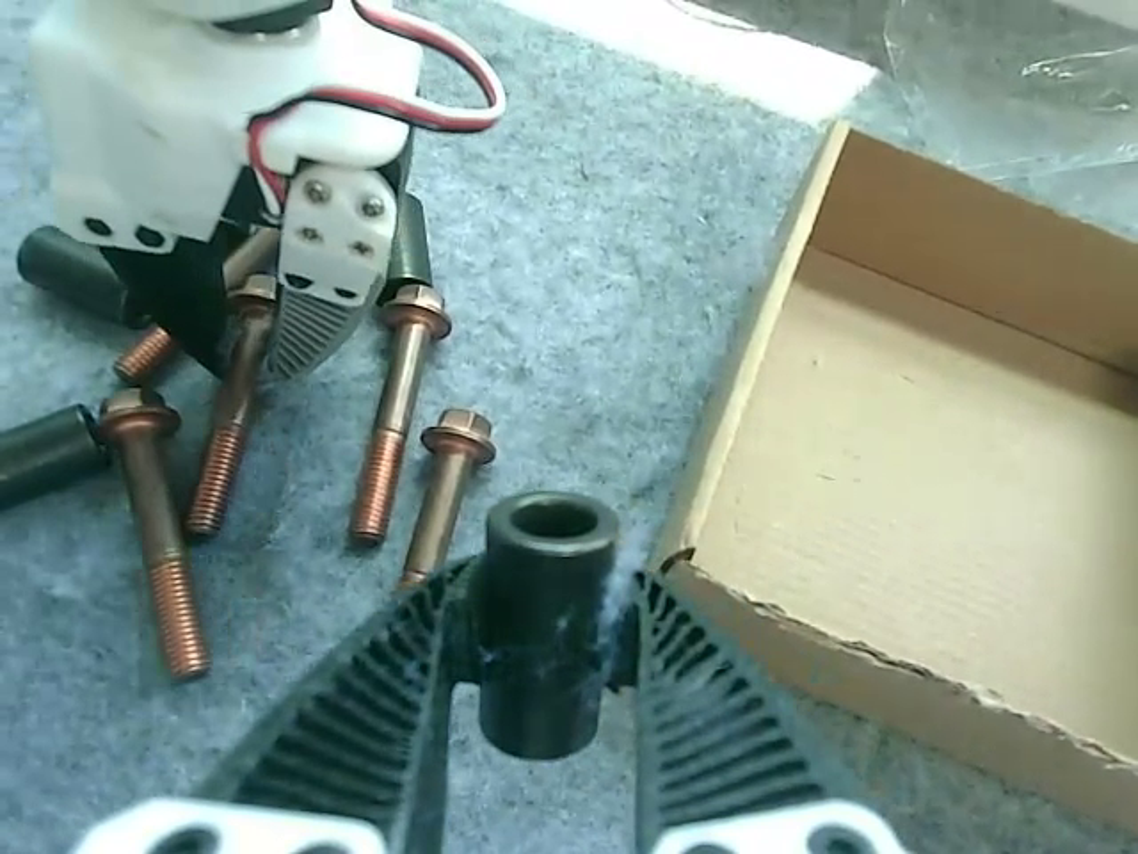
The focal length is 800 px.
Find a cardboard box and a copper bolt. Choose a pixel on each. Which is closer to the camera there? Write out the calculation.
Cardboard box: pixel (902, 520), depth ≈ 23.6 cm
Copper bolt: pixel (136, 417), depth ≈ 20.3 cm
Comparison: 20.3 < 23.6
Closer to the camera: copper bolt
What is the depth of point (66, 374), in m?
0.218
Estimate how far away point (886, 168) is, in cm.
24.6
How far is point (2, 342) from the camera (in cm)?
22.0
